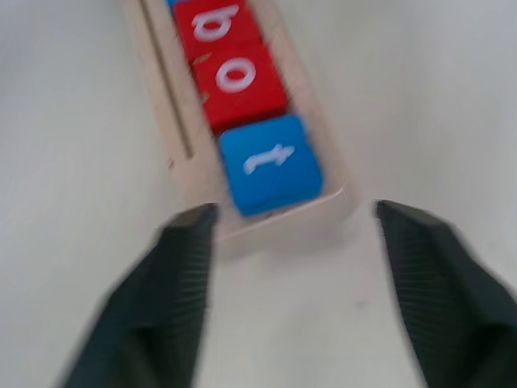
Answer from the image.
> How much jaw opening does the blue block at (271, 162) require? Answer in a sentence.
The real-world width of the blue block at (271, 162) is close to 2.9cm.
> How far is the blue block at (271, 162) from me, looking through this camera? Answer in a sentence.
The estimated depth of the blue block at (271, 162) from the camera is 11.6cm.
